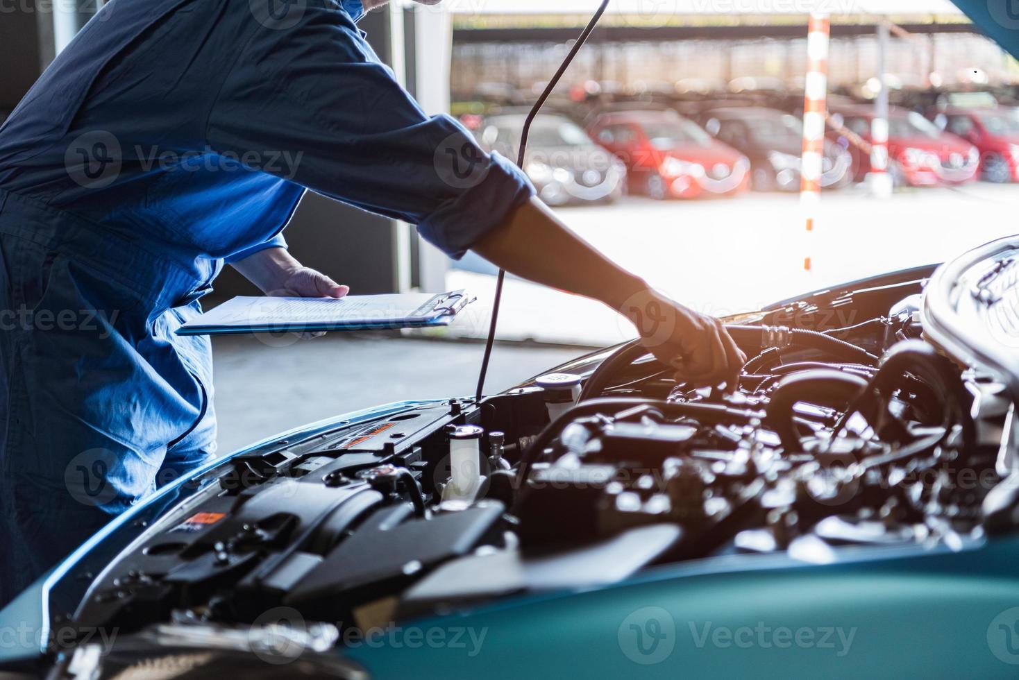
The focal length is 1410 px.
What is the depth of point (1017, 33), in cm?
151.6
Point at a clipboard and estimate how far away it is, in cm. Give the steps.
Position in the image: (329, 313)
Edge pixels: (176, 332), (474, 300)
Span in the image = √((474 - 176)² + (332 - 300)²) = 300 px
Actual span ≈ 31.0 cm
Distance from the camera = focal length × actual span / span in the image = 1410 × 31.0 / 300 = 145.7 cm
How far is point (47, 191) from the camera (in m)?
1.482
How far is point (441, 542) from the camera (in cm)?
124.8
